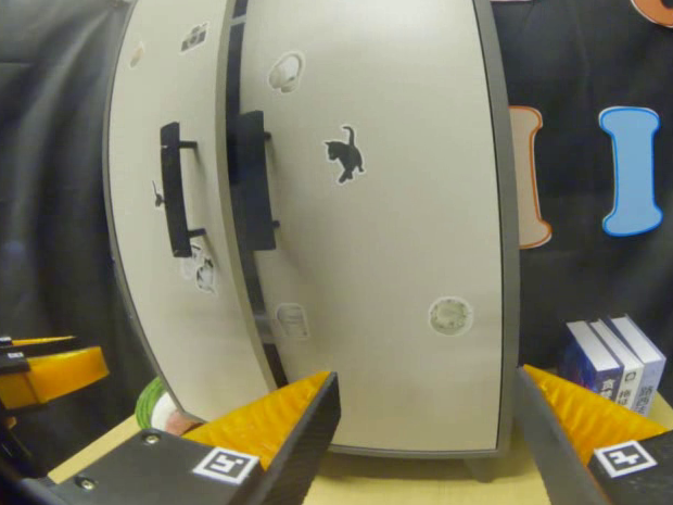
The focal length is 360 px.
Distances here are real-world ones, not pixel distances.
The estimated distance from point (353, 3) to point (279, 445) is 42.2 centimetres.
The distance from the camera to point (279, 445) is 9.8 centimetres.
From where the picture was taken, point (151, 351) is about 46.8 centimetres away.
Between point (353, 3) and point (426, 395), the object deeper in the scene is point (426, 395).
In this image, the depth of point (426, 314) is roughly 33.8 centimetres.
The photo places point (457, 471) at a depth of 43.5 centimetres.
